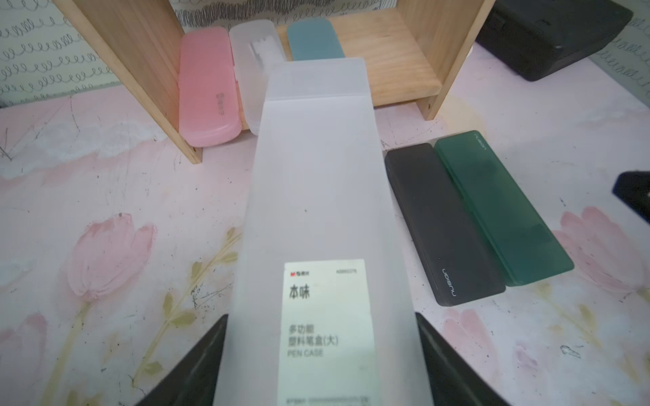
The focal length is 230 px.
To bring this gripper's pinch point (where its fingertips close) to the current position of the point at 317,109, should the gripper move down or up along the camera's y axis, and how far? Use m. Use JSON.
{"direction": "up", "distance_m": 0.107}

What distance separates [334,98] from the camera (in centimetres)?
16.2

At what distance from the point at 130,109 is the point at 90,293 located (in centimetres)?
30.4

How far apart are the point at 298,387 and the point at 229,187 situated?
30.2 cm

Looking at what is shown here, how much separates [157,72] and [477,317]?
46.4 centimetres

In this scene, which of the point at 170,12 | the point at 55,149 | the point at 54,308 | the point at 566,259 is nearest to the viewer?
the point at 566,259

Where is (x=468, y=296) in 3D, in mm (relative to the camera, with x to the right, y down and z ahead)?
(157, 99, 242)

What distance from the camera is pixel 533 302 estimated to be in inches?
10.25

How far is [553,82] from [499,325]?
0.43 m

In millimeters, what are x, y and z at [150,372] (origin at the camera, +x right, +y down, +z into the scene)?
(-183, 176, 245)

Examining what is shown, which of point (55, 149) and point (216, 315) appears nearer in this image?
point (216, 315)

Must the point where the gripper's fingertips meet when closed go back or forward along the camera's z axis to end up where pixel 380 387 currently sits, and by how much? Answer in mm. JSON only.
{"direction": "back", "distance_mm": 17}

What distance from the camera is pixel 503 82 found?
1.367ft

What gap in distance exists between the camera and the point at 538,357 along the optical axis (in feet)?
0.78

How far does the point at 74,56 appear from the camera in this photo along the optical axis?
0.43 meters

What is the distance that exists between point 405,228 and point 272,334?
255mm

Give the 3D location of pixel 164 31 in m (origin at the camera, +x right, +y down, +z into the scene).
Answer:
(-0.214, -0.213, 0.313)

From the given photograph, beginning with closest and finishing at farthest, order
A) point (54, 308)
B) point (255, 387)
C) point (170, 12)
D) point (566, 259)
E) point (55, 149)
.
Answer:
point (255, 387) → point (566, 259) → point (54, 308) → point (170, 12) → point (55, 149)

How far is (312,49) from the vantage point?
34.1 centimetres

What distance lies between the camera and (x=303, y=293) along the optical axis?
94 millimetres

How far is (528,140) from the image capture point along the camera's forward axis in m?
0.36

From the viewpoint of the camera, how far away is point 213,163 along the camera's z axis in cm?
36.2

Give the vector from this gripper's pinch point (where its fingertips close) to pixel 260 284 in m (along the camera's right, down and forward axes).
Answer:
(-0.026, -0.016, 0.002)

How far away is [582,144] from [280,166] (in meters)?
0.48

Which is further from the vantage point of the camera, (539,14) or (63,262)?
(539,14)

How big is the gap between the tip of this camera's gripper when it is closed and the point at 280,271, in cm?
2.7

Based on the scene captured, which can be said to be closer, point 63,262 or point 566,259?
point 566,259
